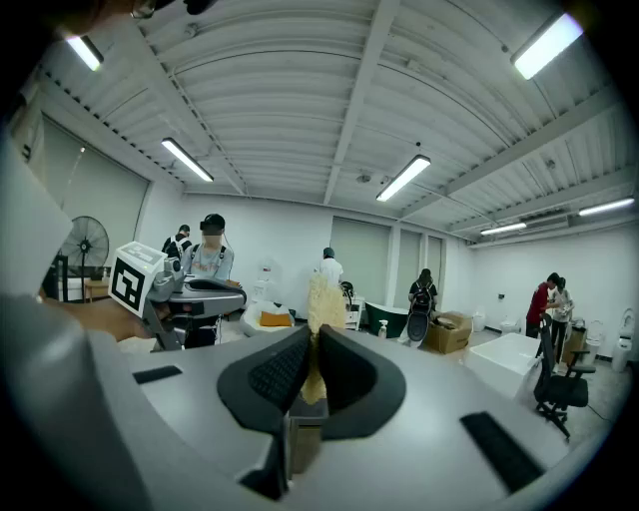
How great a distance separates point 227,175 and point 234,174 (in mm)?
206

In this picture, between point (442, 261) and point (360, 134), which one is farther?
point (442, 261)

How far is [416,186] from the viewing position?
78.26 inches

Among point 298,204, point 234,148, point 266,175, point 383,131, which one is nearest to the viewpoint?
point 383,131

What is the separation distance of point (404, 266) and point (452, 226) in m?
1.880

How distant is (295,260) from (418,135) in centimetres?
305.2

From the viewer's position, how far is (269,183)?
2.918 metres

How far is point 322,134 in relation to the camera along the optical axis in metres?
1.576

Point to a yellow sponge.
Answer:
(322, 294)

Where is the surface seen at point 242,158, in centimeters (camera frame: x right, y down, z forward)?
(-135.4, -158.2, 209.4)

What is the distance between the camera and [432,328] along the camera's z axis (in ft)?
7.541

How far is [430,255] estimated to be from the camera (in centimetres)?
384.1

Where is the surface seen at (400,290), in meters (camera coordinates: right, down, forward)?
(2.075, 1.028, 3.666)

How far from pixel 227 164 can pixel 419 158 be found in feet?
9.490

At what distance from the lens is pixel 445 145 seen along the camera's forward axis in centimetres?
128.3

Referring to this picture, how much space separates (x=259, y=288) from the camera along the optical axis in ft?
9.226

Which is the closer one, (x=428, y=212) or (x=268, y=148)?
(x=268, y=148)

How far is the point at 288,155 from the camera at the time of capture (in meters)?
1.999
